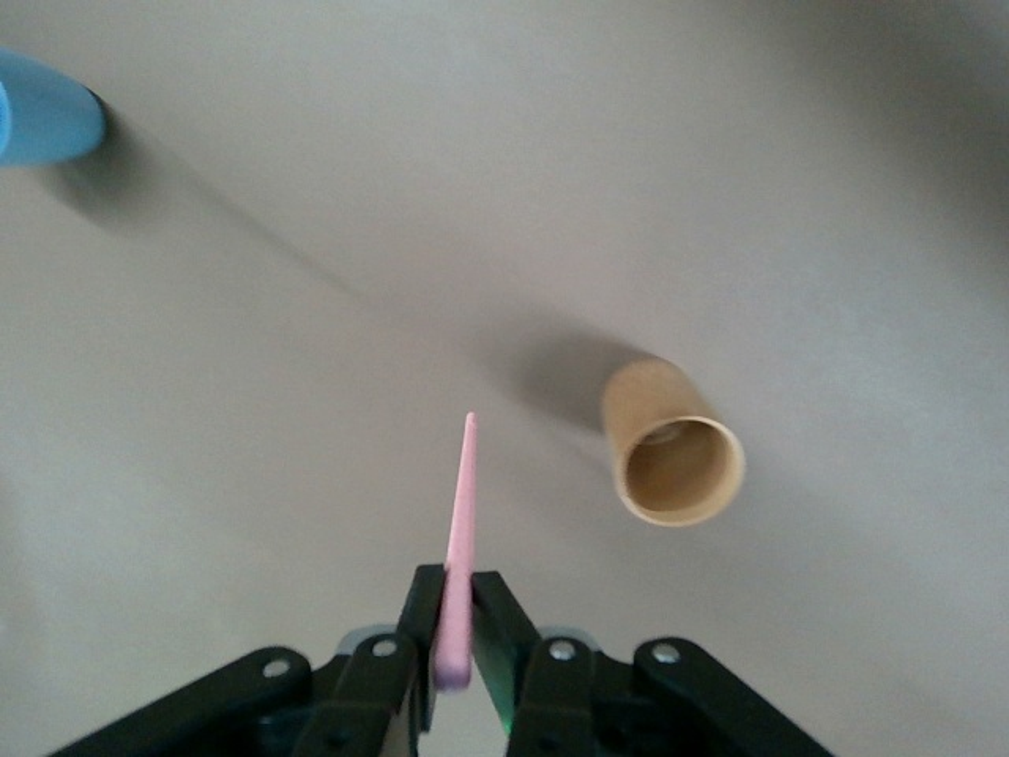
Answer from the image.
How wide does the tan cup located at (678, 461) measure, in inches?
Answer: Just about 3.1 inches.
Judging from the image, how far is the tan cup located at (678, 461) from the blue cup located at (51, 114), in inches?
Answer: Roughly 19.9 inches in a straight line.
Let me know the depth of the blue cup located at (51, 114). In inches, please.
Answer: The depth is 15.9 inches.
